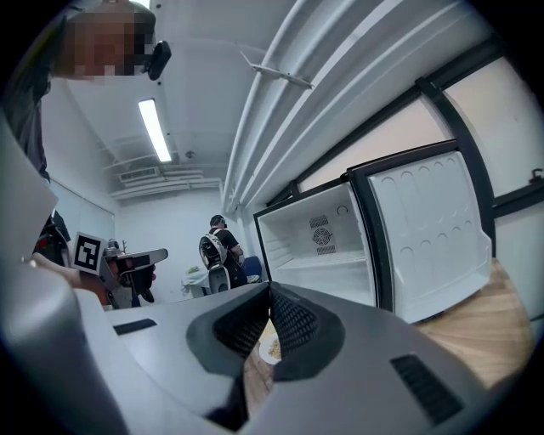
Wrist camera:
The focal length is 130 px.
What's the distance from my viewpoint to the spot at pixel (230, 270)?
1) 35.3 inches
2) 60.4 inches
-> 2) 60.4 inches
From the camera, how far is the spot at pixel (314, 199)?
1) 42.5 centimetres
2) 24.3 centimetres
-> 1) 42.5 centimetres
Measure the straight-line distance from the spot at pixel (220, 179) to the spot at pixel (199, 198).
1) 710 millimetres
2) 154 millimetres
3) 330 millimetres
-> 1) 710 millimetres
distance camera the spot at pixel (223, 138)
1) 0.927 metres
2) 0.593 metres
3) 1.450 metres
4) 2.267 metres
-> 4) 2.267 metres
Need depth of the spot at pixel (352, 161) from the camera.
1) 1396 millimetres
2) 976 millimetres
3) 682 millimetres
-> 2) 976 millimetres
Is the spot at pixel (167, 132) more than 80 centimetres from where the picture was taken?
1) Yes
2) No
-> 1) Yes
